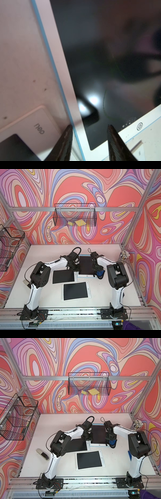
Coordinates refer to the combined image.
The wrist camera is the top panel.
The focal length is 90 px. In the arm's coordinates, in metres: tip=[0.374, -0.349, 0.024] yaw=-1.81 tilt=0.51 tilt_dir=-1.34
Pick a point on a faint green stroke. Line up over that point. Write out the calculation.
Faint green stroke: at (103, 106)
Where the gripper would land: (87, 126)
Offset right in the picture ~ 0.021 m
Offset up in the picture ~ 0.019 m
Picture right, in the arm's axes = (cos(yaw), sin(yaw)) = (cos(-1.81), sin(-1.81)) = (-0.237, -0.972)
Picture up, in the arm's axes = (-sin(yaw), cos(yaw)) = (0.972, -0.237)
Move = offset right * picture right + offset up * picture up = 0.021 * (-0.237, -0.972) + 0.019 * (0.972, -0.237) = (0.013, -0.025) m
New position = tip + move = (0.374, -0.349) + (0.013, -0.025) = (0.387, -0.374) m
Length of the move = sqrt(0.013**2 + (-0.025)**2) = 0.028 m
Lined up before moving (within 0.02 m)? 0.028 >= 0.02, so no
